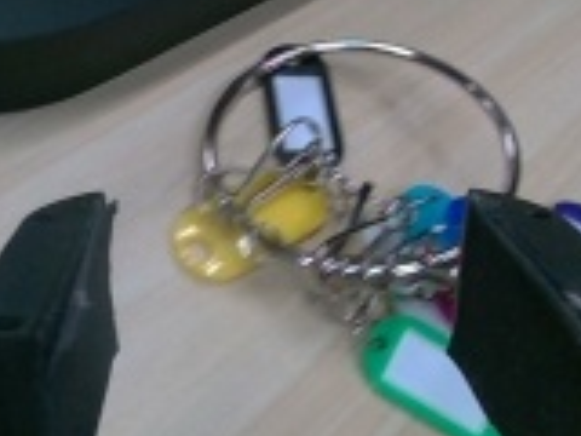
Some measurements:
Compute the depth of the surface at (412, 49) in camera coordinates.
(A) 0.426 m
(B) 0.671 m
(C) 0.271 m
C
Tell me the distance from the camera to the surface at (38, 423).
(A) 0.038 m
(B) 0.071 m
B
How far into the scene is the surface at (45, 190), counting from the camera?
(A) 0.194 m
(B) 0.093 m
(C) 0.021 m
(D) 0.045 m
A
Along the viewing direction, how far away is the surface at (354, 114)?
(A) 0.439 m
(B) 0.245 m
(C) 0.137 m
B
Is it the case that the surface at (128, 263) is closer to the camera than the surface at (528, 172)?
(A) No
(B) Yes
B
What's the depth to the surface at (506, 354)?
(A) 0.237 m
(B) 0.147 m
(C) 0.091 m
C
